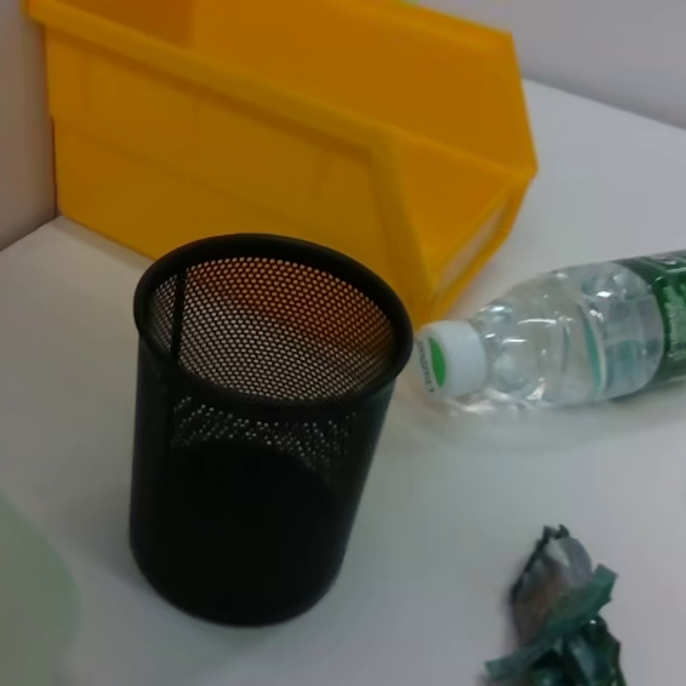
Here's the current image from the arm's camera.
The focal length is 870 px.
Input: Looking at this picture, how long is the black pen holder at 270,430 in mm? A rough figure will do.
Output: 130 millimeters
Input: Not the pixel distance, the real one: how far is the yellow trash can at 306,129 from the bottle at 556,336 in mm? A rough figure will do.
Output: 136 millimeters
Input: Tell me how wide the black pen holder at 270,430 is. [mm] A rough figure will do.
Output: 75 millimeters
Input: Compare the depth of the bottle at 556,336 and the black pen holder at 270,430. Which is farther?
Output: the bottle
